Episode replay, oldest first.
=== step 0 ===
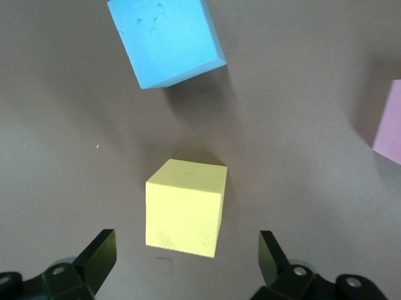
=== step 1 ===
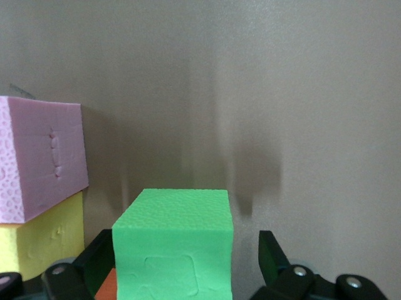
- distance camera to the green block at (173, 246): 11.6 cm
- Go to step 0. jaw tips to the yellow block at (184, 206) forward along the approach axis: 2.5 cm
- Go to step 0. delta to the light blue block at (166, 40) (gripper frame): 1.4 cm to the left, 13.7 cm up, 0.8 cm forward
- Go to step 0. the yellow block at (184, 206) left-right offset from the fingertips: 0.3 cm to the left
